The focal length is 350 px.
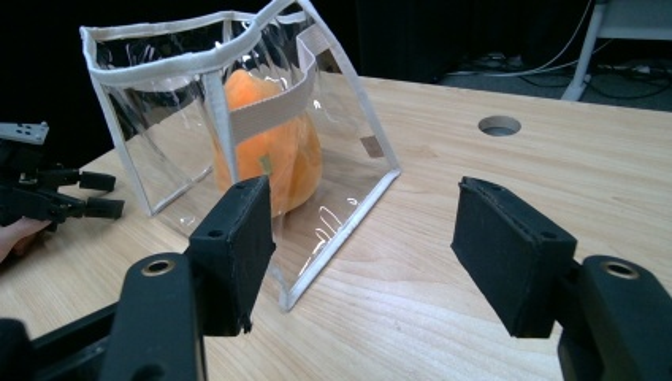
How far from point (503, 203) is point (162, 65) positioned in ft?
0.60

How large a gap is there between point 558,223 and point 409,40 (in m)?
1.33

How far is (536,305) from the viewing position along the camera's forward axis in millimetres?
73

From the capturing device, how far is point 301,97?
0.832 ft

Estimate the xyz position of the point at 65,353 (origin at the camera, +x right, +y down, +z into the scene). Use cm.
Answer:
(-4.7, 2.9, 6.0)

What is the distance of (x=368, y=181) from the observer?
0.39m

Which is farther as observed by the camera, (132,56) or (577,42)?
(577,42)

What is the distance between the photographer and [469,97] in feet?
1.63

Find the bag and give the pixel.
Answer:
[160, 119]

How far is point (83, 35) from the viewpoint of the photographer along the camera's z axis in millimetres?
288

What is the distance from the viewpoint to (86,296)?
0.35 meters

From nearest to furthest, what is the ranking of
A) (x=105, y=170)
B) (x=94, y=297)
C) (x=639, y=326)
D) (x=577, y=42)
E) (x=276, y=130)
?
(x=639, y=326)
(x=276, y=130)
(x=94, y=297)
(x=105, y=170)
(x=577, y=42)

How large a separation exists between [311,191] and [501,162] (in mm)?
212

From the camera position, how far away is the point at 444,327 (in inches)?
10.06

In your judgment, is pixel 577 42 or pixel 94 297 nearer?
pixel 94 297

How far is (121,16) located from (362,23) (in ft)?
3.08

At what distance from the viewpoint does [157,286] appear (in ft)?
0.20

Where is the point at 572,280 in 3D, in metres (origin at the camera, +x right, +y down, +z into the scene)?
(0.049, 0.019, 0.071)
